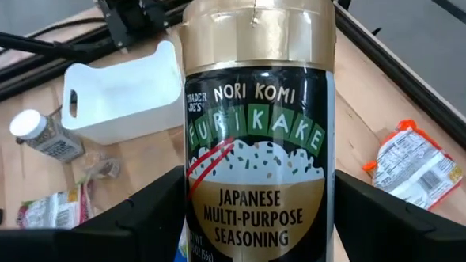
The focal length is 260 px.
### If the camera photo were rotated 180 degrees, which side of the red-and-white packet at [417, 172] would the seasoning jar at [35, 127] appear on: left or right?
right

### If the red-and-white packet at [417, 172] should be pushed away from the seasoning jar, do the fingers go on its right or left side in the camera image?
left

